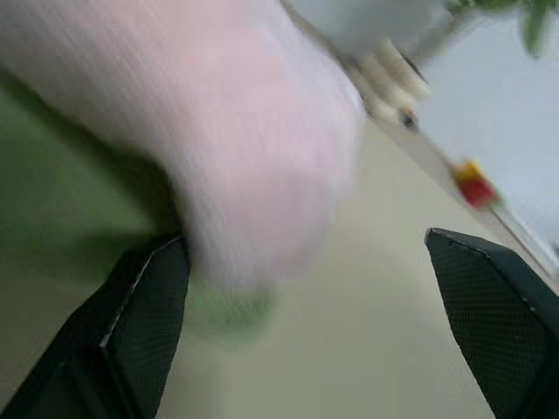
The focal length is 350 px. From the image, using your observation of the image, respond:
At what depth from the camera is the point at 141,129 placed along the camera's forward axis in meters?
0.068

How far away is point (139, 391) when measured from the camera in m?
0.065

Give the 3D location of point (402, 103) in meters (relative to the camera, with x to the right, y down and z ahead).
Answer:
(0.179, -0.159, 0.504)

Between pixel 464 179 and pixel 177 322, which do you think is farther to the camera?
pixel 464 179

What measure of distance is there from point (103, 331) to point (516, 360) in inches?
3.00

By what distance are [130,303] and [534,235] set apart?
0.846 meters

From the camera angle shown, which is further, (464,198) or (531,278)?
(464,198)

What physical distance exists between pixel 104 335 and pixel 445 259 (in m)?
0.082

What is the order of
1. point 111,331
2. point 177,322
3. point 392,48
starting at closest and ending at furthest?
point 111,331 < point 177,322 < point 392,48

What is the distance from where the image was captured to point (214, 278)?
85 millimetres

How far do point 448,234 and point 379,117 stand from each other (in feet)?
1.494

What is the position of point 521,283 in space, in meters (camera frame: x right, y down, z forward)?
(0.048, 0.014, 0.067)

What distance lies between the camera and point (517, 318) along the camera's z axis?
0.065 meters

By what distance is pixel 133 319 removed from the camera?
6.3cm

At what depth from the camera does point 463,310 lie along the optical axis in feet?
0.275

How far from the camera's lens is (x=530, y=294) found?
0.064 meters

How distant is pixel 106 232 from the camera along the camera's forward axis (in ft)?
0.285

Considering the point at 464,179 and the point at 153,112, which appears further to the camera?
the point at 464,179

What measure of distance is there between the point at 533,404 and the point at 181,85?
8.8 cm

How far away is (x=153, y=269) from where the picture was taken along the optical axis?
2.81 inches

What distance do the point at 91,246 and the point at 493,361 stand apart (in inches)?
3.79

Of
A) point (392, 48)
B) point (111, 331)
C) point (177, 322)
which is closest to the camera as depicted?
point (111, 331)

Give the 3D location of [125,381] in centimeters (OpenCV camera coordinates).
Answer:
(-2.8, 3.1, 6.1)
